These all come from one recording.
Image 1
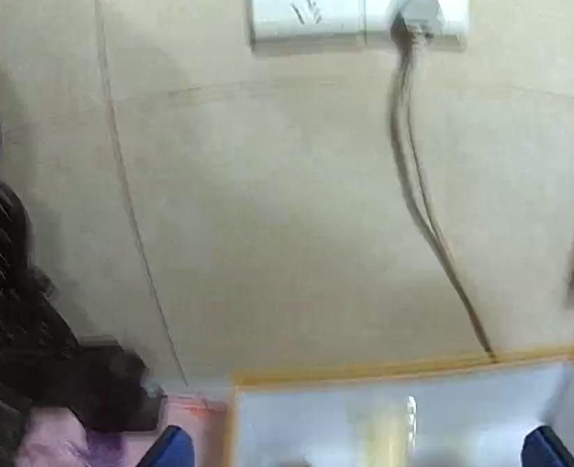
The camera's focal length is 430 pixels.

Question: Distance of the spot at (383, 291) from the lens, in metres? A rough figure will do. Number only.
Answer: 0.44

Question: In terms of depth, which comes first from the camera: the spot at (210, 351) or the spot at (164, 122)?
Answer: spot at (164, 122)

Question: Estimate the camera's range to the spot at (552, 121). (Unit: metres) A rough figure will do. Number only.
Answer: 0.34

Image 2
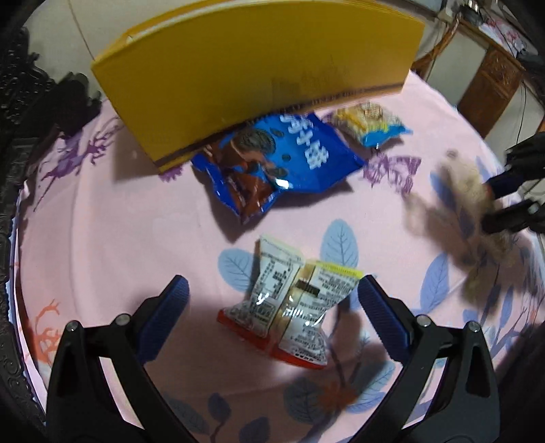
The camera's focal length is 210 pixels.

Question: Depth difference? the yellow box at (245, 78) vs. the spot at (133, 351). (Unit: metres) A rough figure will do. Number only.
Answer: 0.08

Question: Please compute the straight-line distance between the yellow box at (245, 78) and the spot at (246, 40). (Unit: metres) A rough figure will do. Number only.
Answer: 0.03

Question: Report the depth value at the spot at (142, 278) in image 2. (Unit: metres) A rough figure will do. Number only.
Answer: 0.13

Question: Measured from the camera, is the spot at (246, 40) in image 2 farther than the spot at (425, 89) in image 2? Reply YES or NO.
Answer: NO

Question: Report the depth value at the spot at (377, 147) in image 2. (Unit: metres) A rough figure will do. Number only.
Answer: 0.17

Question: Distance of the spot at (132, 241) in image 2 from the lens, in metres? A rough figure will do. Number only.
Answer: 0.15

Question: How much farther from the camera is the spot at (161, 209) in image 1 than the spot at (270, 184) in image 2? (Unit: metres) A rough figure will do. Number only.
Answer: 0.27

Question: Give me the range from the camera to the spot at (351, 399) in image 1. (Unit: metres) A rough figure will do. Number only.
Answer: 0.34

